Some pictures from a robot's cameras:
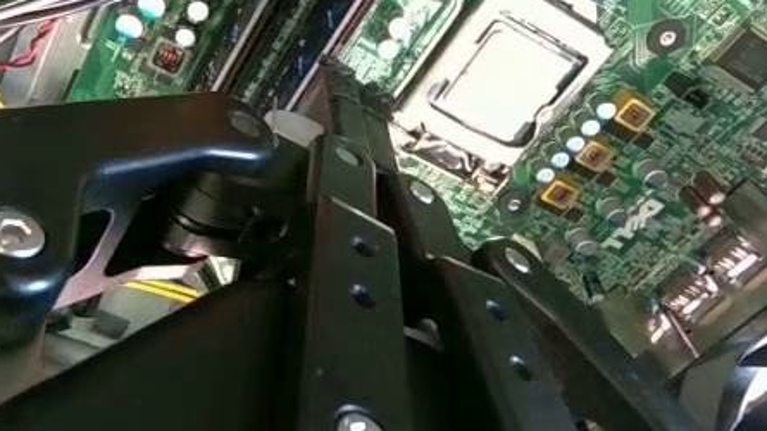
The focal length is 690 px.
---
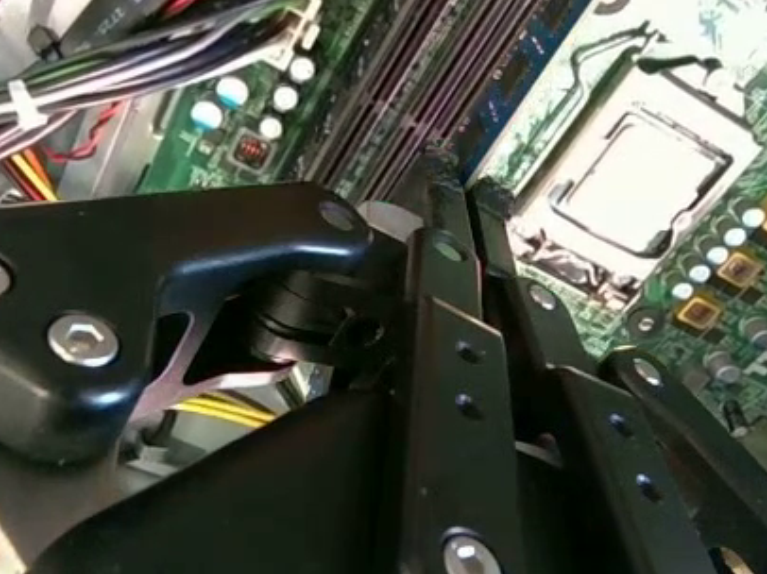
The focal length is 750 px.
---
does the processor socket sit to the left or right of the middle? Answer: right
